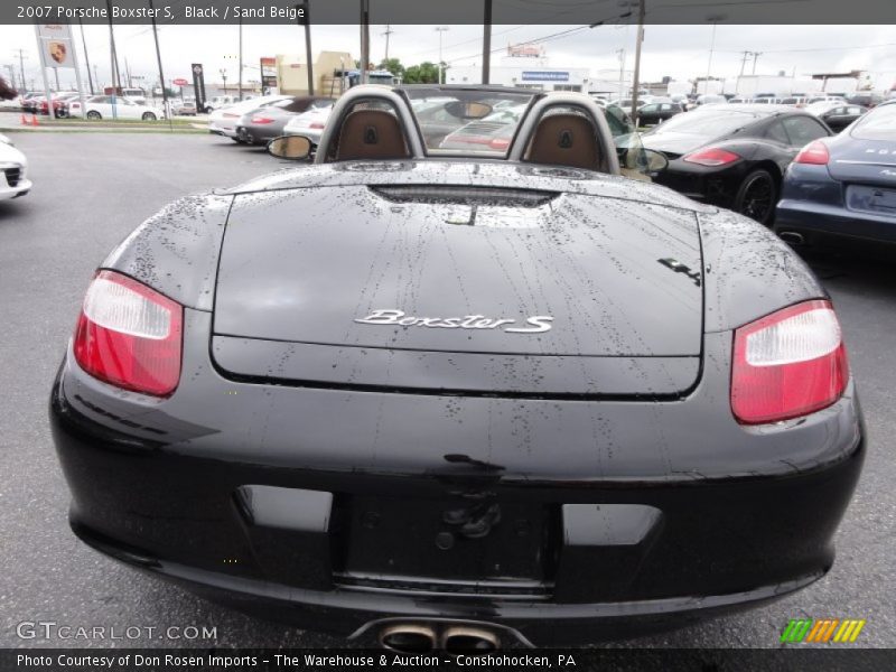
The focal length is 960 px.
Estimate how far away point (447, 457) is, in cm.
184.2
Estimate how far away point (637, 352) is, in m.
1.971
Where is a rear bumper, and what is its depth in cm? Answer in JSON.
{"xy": [386, 450], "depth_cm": 184.6}
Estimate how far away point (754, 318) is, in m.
2.036
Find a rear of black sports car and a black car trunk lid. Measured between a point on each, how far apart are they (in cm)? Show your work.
Rear of black sports car: pixel (459, 403), depth ≈ 189.0 cm
Black car trunk lid: pixel (462, 290), depth ≈ 206.9 cm
Gap across the image ≈ 23.2 cm
Depth gap = 206.9 − 189.0 = 17.9 cm
Straight-line distance = √(gap across the image² + depth gap²) = √(23.2² + 17.9²) = 29.3 cm
